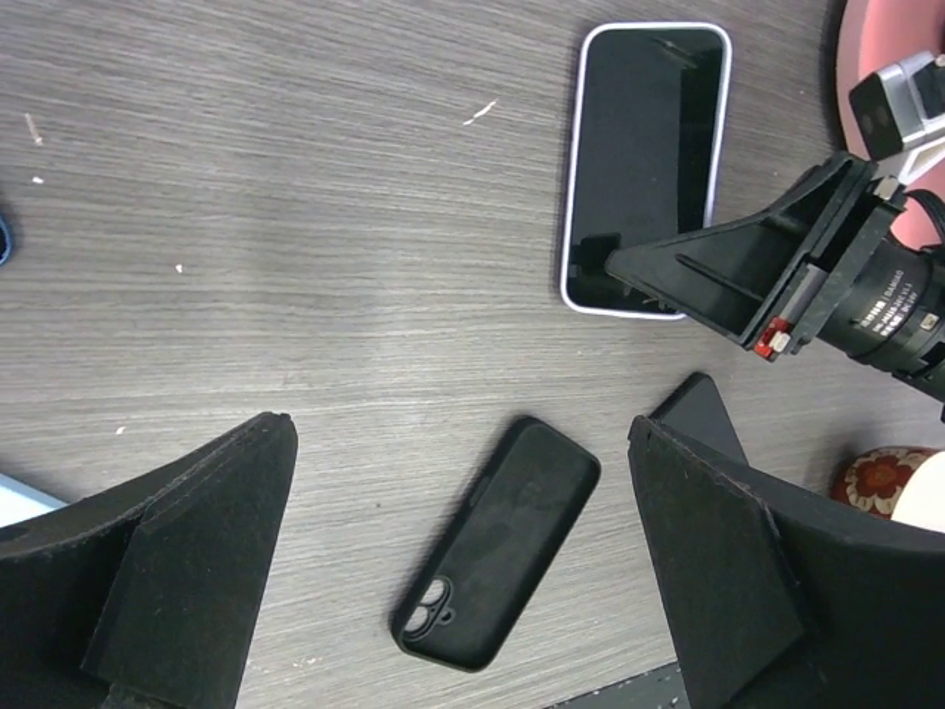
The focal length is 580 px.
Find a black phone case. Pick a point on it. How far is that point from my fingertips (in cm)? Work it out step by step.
Where the fingertips would meet: at (460, 429), depth ~ 14.9 cm
Black phone case: at (520, 510), depth ~ 34.8 cm
Forward = object depth - fingertip depth = 34.8 - 14.9 = 19.9 cm
Right of the fingertips ~ 3.1 cm
Down from the fingertips ~ 7.3 cm
Straight-line distance = sqrt(forward**2 + right**2 + down**2) = sqrt(19.9**2 + 3.1**2 + 7.3**2) = 21.4 cm
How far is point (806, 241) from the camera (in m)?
0.269
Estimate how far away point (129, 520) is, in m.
0.081
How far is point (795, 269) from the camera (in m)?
0.271
